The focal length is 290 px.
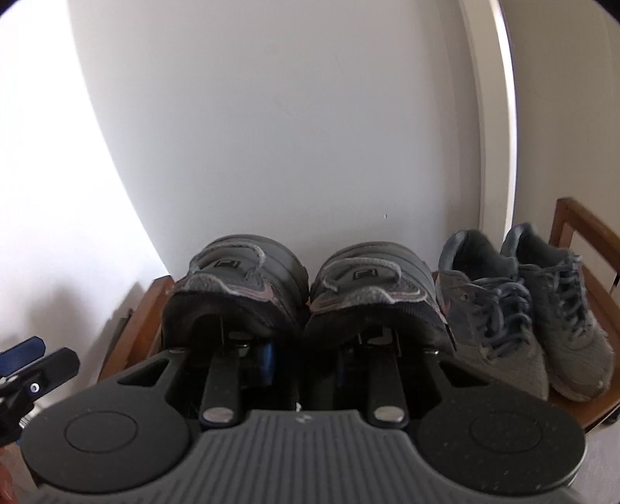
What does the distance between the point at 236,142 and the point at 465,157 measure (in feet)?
1.149

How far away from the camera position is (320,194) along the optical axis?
43.6cm

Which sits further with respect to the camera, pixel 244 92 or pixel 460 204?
pixel 460 204

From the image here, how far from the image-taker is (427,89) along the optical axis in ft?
1.090

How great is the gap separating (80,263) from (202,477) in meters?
0.426

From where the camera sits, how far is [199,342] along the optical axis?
0.289 ft

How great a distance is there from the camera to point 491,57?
0.264m

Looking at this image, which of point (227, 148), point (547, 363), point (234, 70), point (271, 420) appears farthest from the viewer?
point (227, 148)

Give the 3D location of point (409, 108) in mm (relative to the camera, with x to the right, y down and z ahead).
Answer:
(139, -214, 352)

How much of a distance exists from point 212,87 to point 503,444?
445 mm

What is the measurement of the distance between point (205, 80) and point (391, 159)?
29.5cm

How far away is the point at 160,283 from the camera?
411 millimetres

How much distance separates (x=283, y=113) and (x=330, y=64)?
96 mm

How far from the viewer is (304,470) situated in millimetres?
41

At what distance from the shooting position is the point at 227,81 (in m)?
0.334

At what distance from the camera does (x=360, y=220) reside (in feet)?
1.508

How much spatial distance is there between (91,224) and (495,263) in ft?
1.813

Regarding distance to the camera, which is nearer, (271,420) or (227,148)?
(271,420)

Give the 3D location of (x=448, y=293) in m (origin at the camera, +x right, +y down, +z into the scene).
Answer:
(0.143, 0.034, 0.276)

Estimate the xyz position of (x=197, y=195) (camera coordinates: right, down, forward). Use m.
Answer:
(-0.185, -0.105, 0.437)

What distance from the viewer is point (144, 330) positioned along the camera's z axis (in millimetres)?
333

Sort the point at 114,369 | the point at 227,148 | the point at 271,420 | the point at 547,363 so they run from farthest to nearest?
the point at 227,148 > the point at 114,369 > the point at 547,363 > the point at 271,420

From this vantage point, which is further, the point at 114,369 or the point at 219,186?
the point at 219,186
